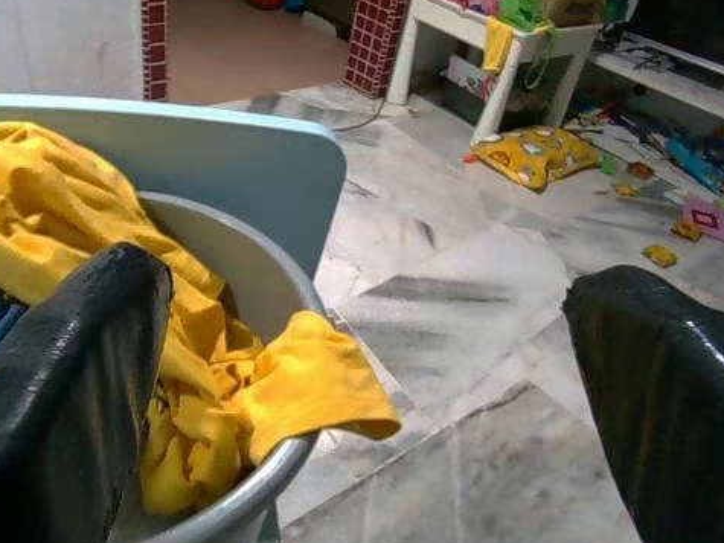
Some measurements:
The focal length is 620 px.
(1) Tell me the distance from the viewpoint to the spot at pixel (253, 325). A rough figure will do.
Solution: 51 cm.
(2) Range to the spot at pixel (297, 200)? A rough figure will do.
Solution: 58 cm.
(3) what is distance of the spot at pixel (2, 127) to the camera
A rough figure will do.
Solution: 46 cm.
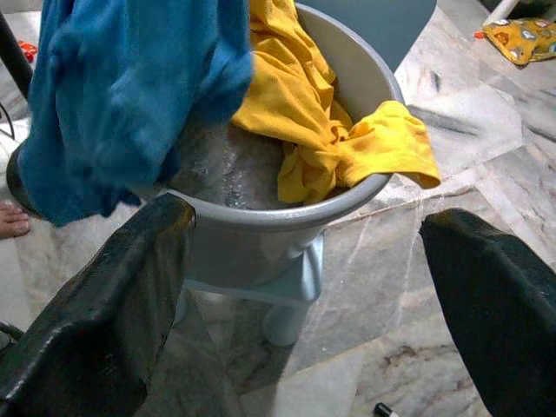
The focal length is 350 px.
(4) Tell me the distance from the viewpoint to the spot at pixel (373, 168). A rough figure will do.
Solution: 33 cm.
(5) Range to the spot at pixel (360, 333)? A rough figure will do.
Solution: 86 cm.
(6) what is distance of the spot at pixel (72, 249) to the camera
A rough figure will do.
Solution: 85 cm.
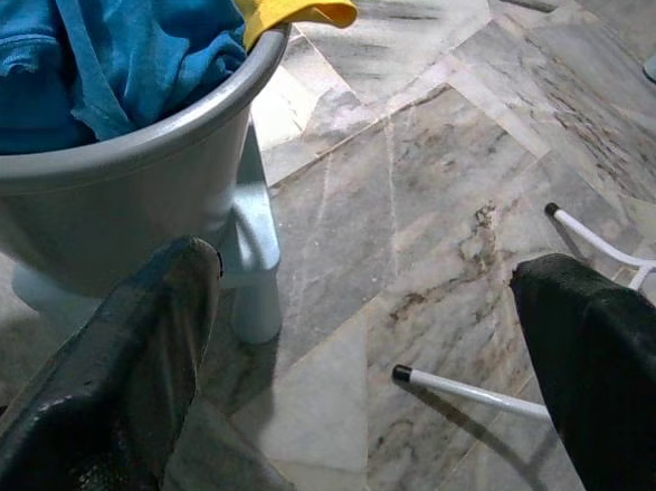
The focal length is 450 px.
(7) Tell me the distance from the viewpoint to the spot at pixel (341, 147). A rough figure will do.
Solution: 101 cm.
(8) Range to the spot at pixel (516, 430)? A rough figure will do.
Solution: 84 cm.
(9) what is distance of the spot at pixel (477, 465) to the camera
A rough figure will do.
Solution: 80 cm.
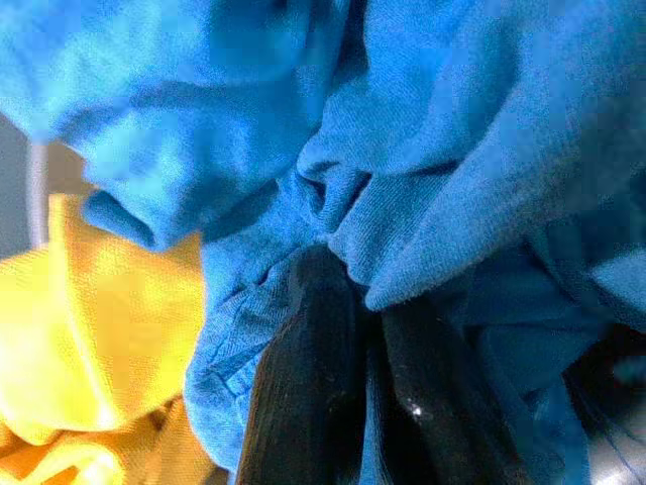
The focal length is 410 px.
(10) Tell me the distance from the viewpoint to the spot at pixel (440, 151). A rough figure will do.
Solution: 7 cm.
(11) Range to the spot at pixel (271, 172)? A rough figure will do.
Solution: 9 cm.
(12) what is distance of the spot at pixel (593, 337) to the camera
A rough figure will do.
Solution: 10 cm.
